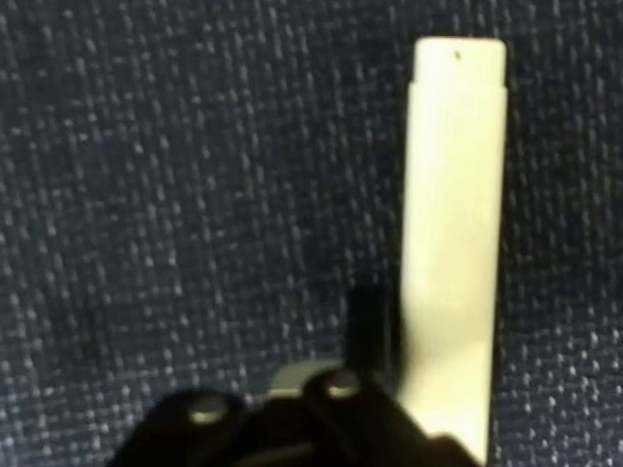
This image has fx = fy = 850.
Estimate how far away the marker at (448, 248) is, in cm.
14.9
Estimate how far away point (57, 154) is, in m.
0.15
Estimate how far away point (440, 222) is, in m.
0.14
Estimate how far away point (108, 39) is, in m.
0.14
